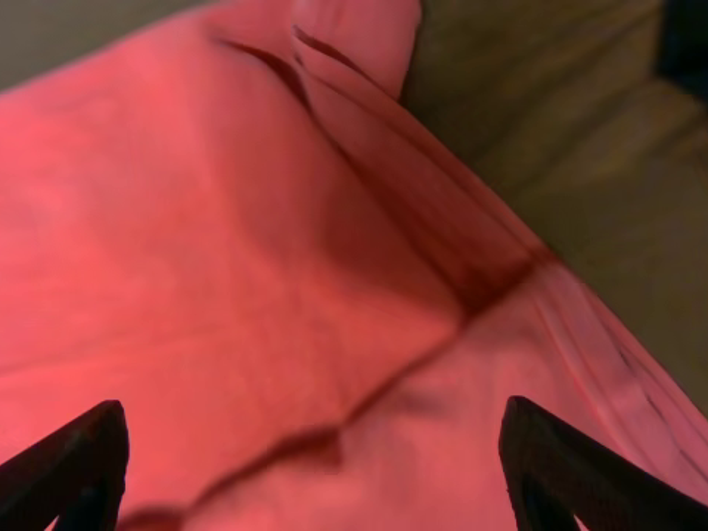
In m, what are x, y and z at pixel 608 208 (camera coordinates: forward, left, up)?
(0.185, -0.093, 0.021)

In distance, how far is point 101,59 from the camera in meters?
0.220

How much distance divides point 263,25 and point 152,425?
18.4 cm

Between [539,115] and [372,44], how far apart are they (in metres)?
0.074

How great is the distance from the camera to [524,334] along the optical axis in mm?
186

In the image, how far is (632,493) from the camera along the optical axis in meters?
0.063

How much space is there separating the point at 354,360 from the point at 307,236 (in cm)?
5.4

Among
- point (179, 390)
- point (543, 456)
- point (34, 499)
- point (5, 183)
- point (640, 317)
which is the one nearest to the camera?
point (34, 499)

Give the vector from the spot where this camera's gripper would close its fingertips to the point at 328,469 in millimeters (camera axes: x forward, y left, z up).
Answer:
(96, 2, -47)

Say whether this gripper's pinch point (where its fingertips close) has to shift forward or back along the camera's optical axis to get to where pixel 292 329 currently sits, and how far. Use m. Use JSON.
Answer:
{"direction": "forward", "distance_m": 0.102}

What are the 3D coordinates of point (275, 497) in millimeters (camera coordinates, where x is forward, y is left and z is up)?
(192, 32, -94)

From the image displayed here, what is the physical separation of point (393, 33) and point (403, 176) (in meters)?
0.062

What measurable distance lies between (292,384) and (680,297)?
5.76 inches

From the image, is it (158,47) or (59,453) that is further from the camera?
(158,47)

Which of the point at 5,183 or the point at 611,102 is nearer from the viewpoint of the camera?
the point at 611,102

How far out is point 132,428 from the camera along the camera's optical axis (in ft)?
0.663

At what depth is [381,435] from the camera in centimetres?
18.9

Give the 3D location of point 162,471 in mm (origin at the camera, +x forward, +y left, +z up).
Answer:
(199, 82, -89)

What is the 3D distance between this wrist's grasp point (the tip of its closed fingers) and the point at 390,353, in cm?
9.9

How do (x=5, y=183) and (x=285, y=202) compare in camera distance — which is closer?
(x=285, y=202)

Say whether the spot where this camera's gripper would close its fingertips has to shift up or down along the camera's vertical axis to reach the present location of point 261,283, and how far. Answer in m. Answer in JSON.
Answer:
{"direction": "up", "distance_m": 0.027}

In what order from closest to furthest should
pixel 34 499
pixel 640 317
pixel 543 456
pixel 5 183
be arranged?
pixel 34 499
pixel 543 456
pixel 640 317
pixel 5 183

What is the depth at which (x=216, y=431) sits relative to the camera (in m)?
0.197

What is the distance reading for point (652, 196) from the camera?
0.184 meters

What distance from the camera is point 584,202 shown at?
7.34 inches

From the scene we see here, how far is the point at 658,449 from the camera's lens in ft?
0.579

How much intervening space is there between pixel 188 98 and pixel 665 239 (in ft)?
0.662
